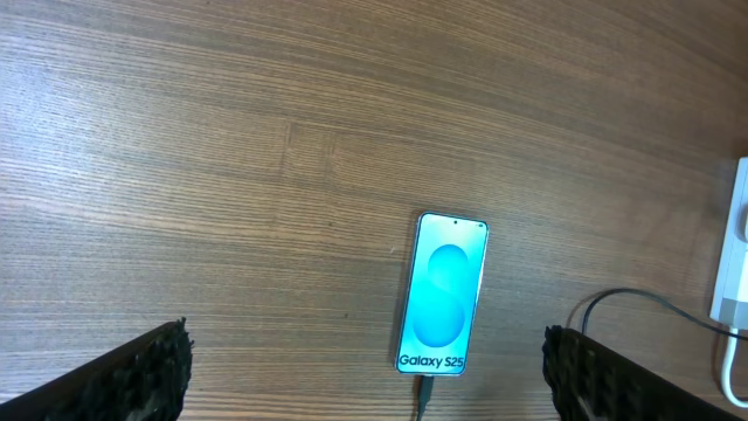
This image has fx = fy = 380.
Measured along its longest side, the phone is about 14.6 centimetres.
